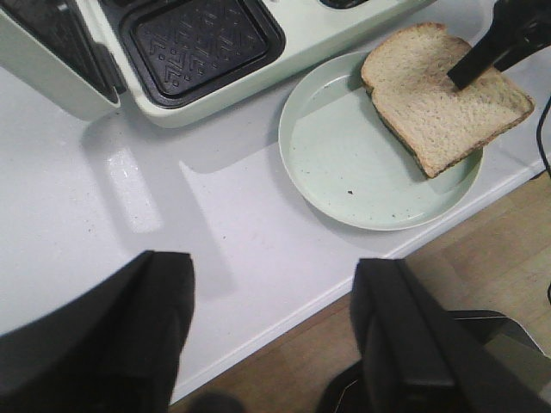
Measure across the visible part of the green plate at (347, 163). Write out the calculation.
Actual size: about 17.8 cm
Edges: (293, 91), (441, 214)
Size in pixels = sqrt((441 - 293)^2 + (214 - 91)^2) = 192 px
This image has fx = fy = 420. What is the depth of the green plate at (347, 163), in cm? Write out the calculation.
Distance = focal length * actual size / size in pixels = 420 * 17.8 / 192 = 38.9 cm
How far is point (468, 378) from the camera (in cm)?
7.0
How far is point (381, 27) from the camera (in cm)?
42.2
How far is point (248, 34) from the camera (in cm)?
39.3
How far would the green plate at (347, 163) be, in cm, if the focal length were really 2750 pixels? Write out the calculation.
Distance = focal length * actual size / size in pixels = 2750 * 17.8 / 192 = 254.9 cm
